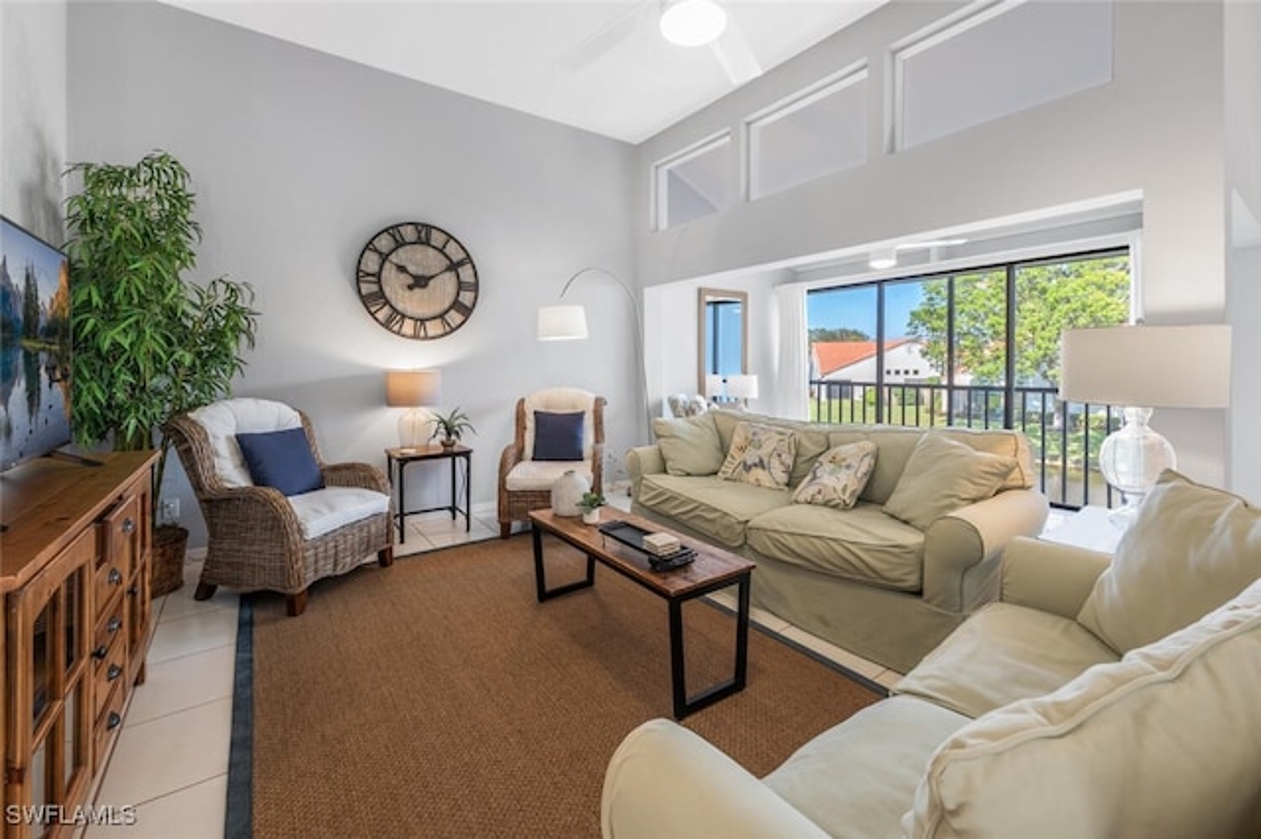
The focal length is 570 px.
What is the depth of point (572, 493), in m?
2.828
